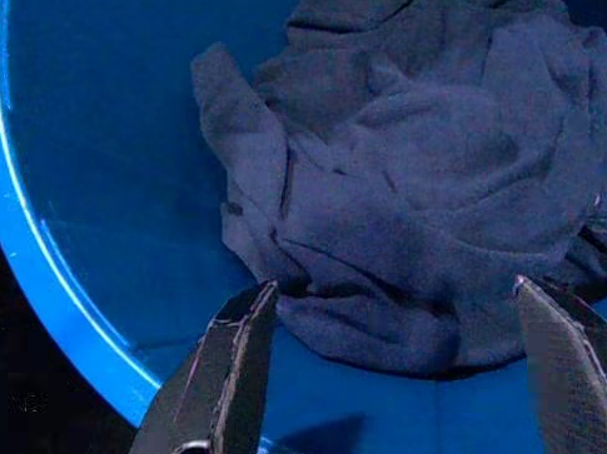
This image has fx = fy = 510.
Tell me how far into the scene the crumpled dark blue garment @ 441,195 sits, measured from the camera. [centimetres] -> 22.5 cm
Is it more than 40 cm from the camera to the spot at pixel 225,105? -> no
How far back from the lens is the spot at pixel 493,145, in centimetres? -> 23.1 cm
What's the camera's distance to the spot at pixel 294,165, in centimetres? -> 24.6 cm
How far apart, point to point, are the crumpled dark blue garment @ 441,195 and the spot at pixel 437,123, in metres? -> 0.040 m
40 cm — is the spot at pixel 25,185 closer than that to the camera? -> yes
